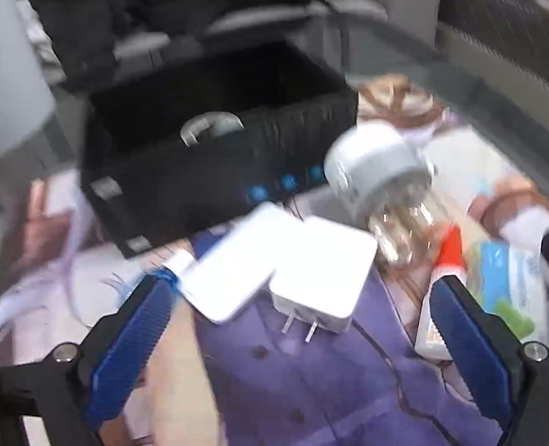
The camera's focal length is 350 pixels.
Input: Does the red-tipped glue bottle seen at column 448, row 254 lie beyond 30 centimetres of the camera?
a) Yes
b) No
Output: b
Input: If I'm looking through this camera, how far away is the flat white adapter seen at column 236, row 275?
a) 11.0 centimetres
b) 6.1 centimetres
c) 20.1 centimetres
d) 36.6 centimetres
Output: c
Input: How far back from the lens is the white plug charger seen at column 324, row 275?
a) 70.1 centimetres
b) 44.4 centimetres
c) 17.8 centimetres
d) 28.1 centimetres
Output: c
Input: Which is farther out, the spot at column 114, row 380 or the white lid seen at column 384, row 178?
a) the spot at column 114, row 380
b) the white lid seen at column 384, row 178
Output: b
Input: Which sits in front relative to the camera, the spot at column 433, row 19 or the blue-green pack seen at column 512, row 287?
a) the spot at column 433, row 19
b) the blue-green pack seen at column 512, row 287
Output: b
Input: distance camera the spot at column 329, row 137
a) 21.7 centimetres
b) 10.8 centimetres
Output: a
